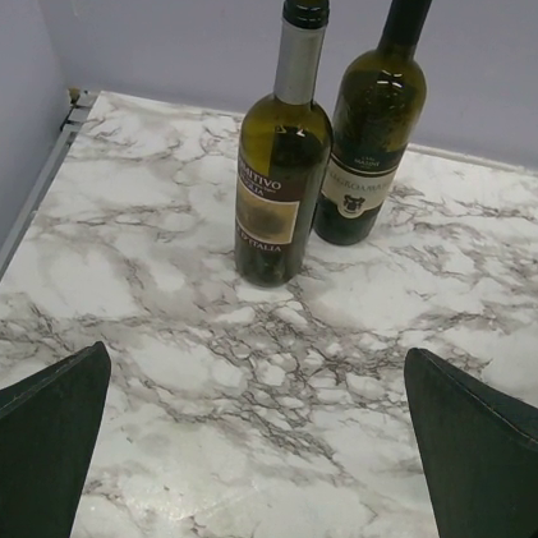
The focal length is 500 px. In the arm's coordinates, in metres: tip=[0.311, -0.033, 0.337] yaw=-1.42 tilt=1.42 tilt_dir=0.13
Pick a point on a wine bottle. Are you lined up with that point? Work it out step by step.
Wine bottle: at (284, 150)
Where the gripper would land if lowered straight down: (226, 515)
Offset right in the image ≈ 0.026 m
Offset up in the image ≈ 0.225 m
Image right, in the arm's axes = (cos(yaw), sin(yaw)) = (cos(-1.42), sin(-1.42)) = (0.150, -0.989)
Image up, in the arm's axes = (-sin(yaw), cos(yaw)) = (0.989, 0.150)
Move = offset right × image right + offset up × image up = 0.026 × (0.150, -0.989) + 0.225 × (0.989, 0.150) = (0.226, 0.008) m
Goal = tip + move = (0.311, -0.033) + (0.226, 0.008) = (0.537, -0.025) m
Distance to move = √(0.226² + 0.008²) = 0.226 m
Lined up (within 0.02 m)? 0.226 ≥ 0.02, so no
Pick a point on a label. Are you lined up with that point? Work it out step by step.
Label: at (267, 203)
Where the gripper would land if lowered straight down: (226, 515)
Offset right in the image ≈ 0.019 m
Offset up in the image ≈ 0.219 m
Image right, in the arm's axes = (cos(yaw), sin(yaw)) = (cos(-1.42), sin(-1.42)) = (0.150, -0.989)
Image up, in the arm's axes = (-sin(yaw), cos(yaw)) = (0.989, 0.150)
Move = offset right × image right + offset up × image up = 0.019 × (0.150, -0.989) + 0.219 × (0.989, 0.150) = (0.219, 0.014) m
Goal = tip + move = (0.311, -0.033) + (0.219, 0.014) = (0.530, -0.019) m
Distance to move = √(0.219² + 0.014²) = 0.219 m
Lined up (within 0.02 m)? 0.219 ≥ 0.02, so no
